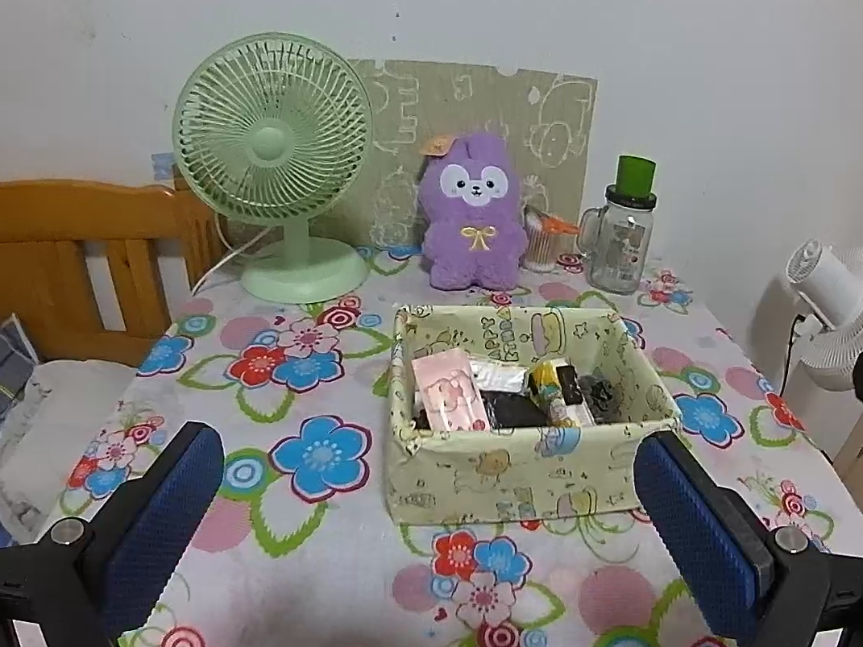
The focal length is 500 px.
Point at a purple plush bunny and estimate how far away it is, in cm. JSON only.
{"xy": [475, 212], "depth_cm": 63.2}
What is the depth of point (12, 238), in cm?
69.4
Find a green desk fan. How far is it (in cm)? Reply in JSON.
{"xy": [275, 158], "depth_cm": 47.4}
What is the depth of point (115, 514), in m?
0.070
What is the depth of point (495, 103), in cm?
68.1
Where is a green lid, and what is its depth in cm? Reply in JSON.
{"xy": [636, 176], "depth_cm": 59.7}
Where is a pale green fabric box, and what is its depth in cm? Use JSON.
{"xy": [521, 472], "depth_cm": 29.4}
